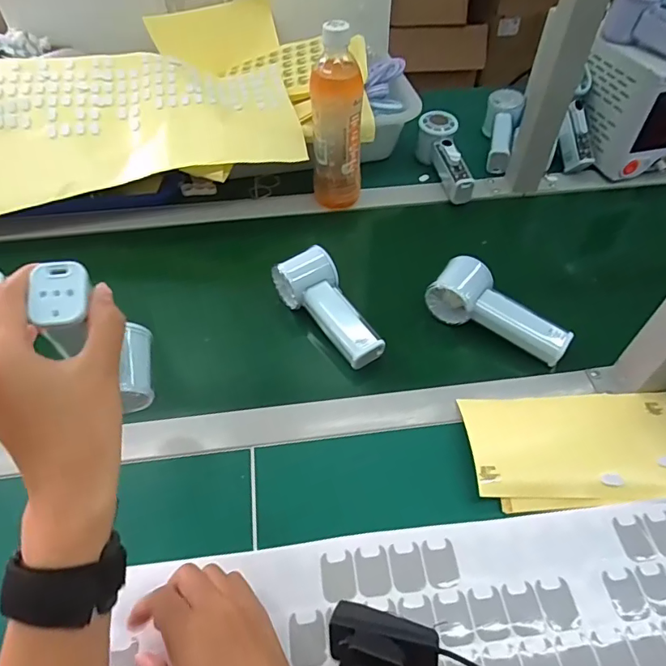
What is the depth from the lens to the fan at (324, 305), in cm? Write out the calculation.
Edge pixels: (291, 257), (362, 367)
Real size across the view ≈ 14.4 cm
Apparent size = sqrt((362 - 291)^2 + (367 - 257)^2) = 131 px
Focal length ≈ 480 px
Depth = focal length * real size / apparent size = 480 * 14.4 / 131 = 52.8 cm
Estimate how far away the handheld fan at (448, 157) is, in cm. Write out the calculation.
Edge pixels: (429, 111), (455, 205)
Real size across the view ≈ 14.2 cm
Apparent size = sqrt((455 - 429)^2 + (205 - 111)^2) = 98 px
Depth = focal length * real size / apparent size = 480 * 14.2 / 98 = 69.6 cm
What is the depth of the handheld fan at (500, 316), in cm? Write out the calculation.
Edge pixels: (439, 274), (555, 366)
Real size across the view ≈ 15.7 cm
Apparent size = sqrt((555 - 439)^2 + (366 - 274)^2) = 148 px
Depth = focal length * real size / apparent size = 480 * 15.7 / 148 = 50.9 cm
